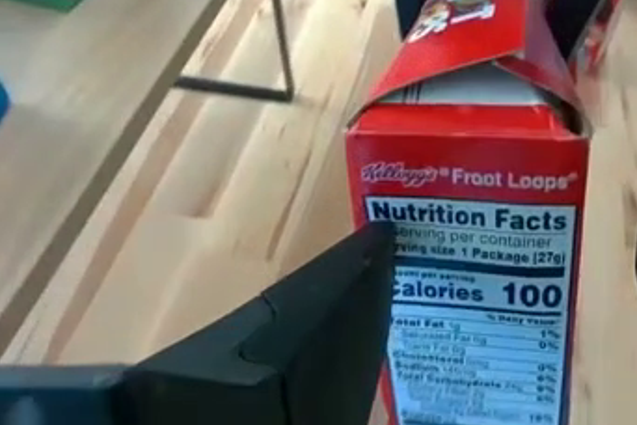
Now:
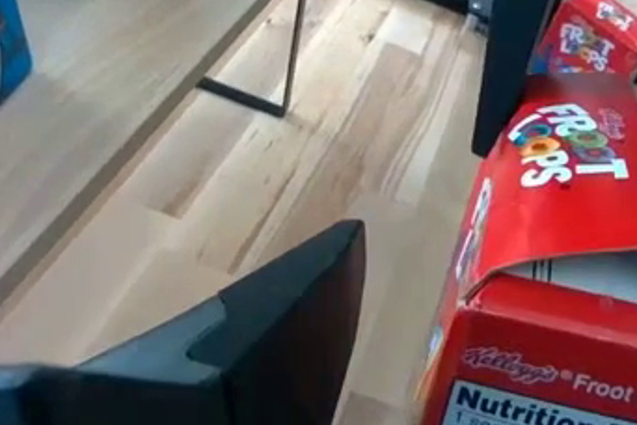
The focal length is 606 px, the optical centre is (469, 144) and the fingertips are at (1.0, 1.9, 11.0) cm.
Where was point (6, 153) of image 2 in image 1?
out of view
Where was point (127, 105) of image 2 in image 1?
[107, 116]
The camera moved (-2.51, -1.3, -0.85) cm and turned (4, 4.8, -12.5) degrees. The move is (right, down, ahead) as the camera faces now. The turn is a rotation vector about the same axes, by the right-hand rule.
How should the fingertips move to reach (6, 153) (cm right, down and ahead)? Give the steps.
Same point in image 1: out of view, so can't triangulate
Depth by eye ≈ 20.6 cm
Right of the camera ≈ -16.0 cm
Down from the camera ≈ 0.3 cm
Offset = (right, down, depth) − fingertips = (-16.0, 0.3, 20.6) − (1.0, 1.9, 11.0) = (-17.0, -1.6, 9.6) cm
Would closing now pinch that exact spot? no
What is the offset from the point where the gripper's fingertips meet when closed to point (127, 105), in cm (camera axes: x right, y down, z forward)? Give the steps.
Same point in image 1: (107, 116)
Lens distortion: small
Corrected for the turn = (107, 116) rotated by (-4, -4.8, 12.5) degrees = (48, 70)
Disparity in x = 48 − 127 = -79 px
Pixels from centre = 48 − 469 = -421 px
Depth = (focal length × move right − pixels from centre × move ahead) / disparity = (606 × (-2.51) − (-421) × (-0.85)) / (-79) = (-1521.06 − 357.85) / (-79) = -1878.91 / (-79) = 23.8 cm
Right of the camera ≈ -13.6 cm
Down from the camera ≈ -1.6 cm
Offset = (right, down, depth) − fingertips = (-13.6, -1.6, 23.8) − (1.0, 1.9, 11.0) = (-14.6, -3.5, 12.8) cm
Would closing now pinch that exact spot? no
